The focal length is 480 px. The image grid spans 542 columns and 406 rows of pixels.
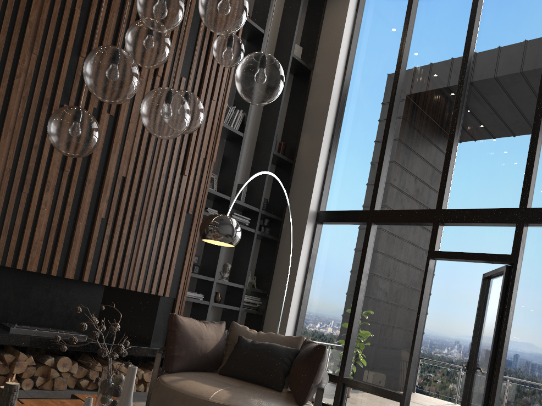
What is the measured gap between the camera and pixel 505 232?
4.86m

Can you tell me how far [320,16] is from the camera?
7.34m

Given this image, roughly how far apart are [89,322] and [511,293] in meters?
3.88

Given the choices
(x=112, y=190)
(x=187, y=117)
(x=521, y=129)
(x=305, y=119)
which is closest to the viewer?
(x=187, y=117)

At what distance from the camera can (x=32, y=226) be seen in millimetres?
4228

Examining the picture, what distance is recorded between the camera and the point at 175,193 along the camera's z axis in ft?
17.3

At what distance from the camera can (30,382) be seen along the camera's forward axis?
3.94m

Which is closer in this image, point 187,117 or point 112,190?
point 187,117

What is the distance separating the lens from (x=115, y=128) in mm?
4827

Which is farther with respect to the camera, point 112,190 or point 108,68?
point 112,190

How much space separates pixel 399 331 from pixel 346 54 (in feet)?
12.7

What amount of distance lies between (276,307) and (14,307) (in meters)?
3.14

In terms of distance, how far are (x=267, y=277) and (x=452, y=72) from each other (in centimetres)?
335

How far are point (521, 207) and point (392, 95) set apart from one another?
224 cm

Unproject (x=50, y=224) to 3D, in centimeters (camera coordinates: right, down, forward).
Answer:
(-198, 20, 434)

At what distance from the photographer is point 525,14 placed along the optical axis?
551 cm

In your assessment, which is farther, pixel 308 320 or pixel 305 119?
pixel 305 119

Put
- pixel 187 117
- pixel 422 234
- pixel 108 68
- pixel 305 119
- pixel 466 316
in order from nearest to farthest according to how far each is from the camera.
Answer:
pixel 108 68 → pixel 187 117 → pixel 422 234 → pixel 305 119 → pixel 466 316

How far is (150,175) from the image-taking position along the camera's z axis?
5.07 metres

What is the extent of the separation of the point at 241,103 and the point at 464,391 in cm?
440

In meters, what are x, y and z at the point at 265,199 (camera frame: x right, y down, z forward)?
(-0.08, -0.04, 6.66)

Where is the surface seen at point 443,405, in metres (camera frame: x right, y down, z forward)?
(3.16, 3.66, 8.31)

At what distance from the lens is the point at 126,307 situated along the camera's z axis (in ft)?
16.7
